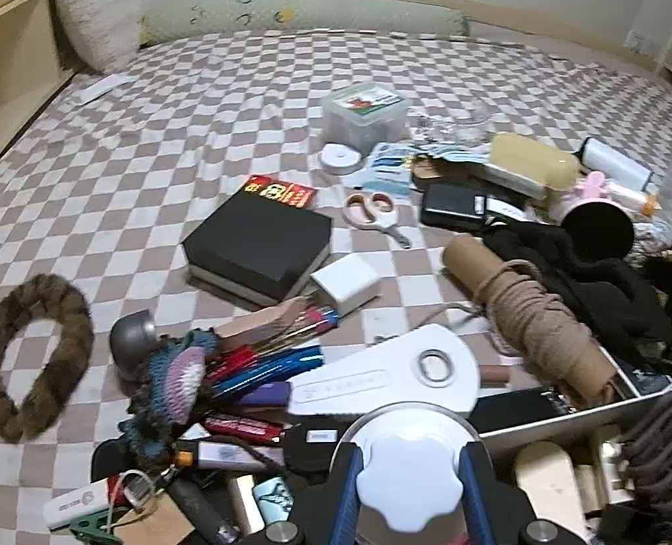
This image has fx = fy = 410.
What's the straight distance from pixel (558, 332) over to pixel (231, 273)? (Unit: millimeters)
271 mm.
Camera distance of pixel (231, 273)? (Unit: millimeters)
339 mm.
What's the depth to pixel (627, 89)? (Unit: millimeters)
865 mm.
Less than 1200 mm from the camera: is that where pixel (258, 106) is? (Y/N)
Y.
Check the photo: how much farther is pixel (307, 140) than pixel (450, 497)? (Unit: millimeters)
442 mm.
